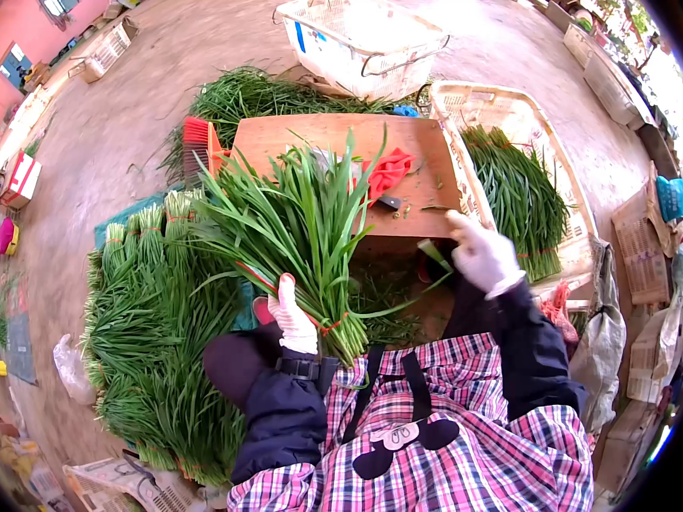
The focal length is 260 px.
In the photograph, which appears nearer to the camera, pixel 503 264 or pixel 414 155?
pixel 503 264

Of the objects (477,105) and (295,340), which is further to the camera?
(477,105)

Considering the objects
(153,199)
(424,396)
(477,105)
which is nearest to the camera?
(424,396)

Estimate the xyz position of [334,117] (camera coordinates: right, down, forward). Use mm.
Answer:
(-12, -382, 656)

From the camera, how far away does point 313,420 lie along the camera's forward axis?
33.1cm

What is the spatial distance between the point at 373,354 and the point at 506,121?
3.217ft

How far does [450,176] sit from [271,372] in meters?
0.602

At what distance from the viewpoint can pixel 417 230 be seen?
1.959ft

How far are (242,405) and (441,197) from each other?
61.2 centimetres

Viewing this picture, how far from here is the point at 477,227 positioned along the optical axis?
0.348m

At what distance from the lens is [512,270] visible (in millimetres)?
309

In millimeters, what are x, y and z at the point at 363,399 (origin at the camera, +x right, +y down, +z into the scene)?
(46, 265, 432)

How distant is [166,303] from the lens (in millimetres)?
700

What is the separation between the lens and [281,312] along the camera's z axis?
39.8cm

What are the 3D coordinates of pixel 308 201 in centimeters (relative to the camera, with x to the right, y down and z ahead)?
(-5.0, -8.2, 38.8)

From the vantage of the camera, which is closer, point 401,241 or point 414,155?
point 414,155

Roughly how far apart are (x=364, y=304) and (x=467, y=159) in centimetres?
52.8

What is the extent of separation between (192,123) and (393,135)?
0.756 metres

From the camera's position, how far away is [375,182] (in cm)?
57.1

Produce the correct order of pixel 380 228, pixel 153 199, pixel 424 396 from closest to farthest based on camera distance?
1. pixel 424 396
2. pixel 380 228
3. pixel 153 199

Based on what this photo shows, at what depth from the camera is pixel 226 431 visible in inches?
23.67

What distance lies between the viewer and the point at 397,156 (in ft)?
2.022

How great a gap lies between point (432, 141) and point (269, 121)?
463 mm
